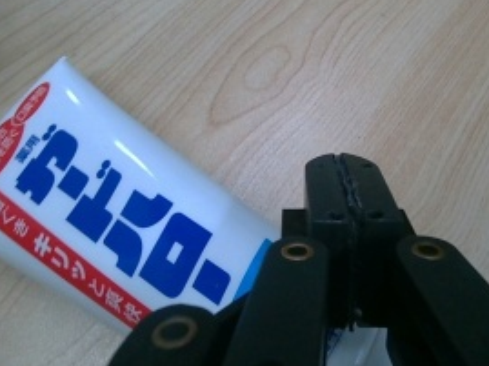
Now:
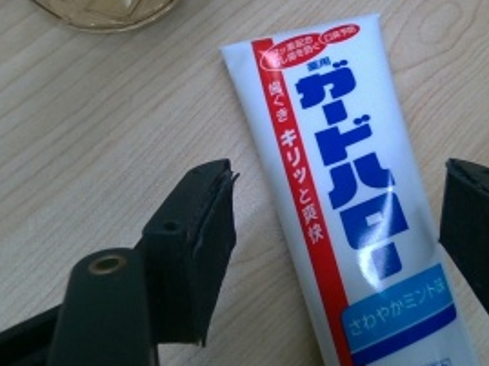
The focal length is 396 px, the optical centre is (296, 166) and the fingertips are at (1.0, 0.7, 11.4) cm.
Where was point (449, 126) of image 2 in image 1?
[282, 176]
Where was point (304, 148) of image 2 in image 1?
[65, 242]
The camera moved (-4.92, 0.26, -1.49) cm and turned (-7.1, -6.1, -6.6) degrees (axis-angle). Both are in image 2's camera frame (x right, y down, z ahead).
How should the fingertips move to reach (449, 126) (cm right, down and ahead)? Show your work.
Match in image 1: (282, 176)
Lens distortion: small
With the camera's turn undone = (282, 176) rotated by (7.1, 6.1, 6.6) degrees = (326, 128)
Disparity in x = 326 - 449 = -123 px
Pixels from centre = 326 - 296 = 30 px
Depth = (focal length * move right - pixels from centre * move ahead) / disparity = (396 * (-4.92) - 30 * (-1.49)) / (-123) = (-1948.32 - (-44.7)) / (-123) = -1903.62 / (-123) = 15.5 cm
Right of the camera = (x - centre x) * depth / focal length = (449 - 296) * 15.5 / 396 = 6.0 cm
Down from the camera = (y - centre y) * depth / focal length = (126 - 166) * 15.5 / 396 = -1.6 cm
From the fingertips = (right, down, depth) - fingertips = (6.0, -1.6, 15.5) - (1.0, 0.7, 11.4) = (5.0, -2.3, 4.1) cm
Between the fingers? no
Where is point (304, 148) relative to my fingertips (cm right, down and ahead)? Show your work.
Match in image 1: (65, 242)
Lens distortion: small
With the camera's turn undone = (65, 242) rotated by (7.1, 6.1, 6.6) degrees = (117, 167)
Disparity in x = 117 - 304 = -187 px
Pixels from centre = 117 - 296 = -179 px
Depth = (focal length * move right - pixels from centre * move ahead) / disparity = (396 * (-4.92) - (-179) * (-1.49)) / (-187) = (-1948.32 - 266.71) / (-187) = -2215.03 / (-187) = 11.8 cm
Right of the camera = (x - centre x) * depth / focal length = (304 - 296) * 11.8 / 396 = 0.2 cm
Down from the camera = (y - centre y) * depth / focal length = (148 - 166) * 11.8 / 396 = -0.5 cm
From the fingertips = (right, down, depth) - fingertips = (0.2, -0.5, 11.8) - (1.0, 0.7, 11.4) = (-0.8, -1.2, 0.4) cm
Between the fingers? maybe
